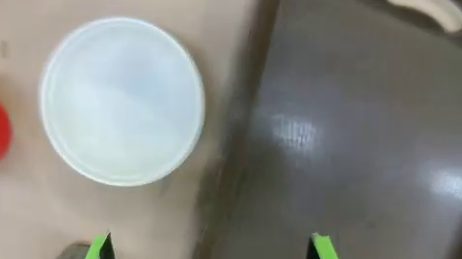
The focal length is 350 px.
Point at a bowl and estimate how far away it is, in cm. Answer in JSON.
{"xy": [122, 100], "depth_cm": 26.9}
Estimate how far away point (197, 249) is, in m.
0.27
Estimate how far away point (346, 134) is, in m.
0.27
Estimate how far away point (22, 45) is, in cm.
26.7
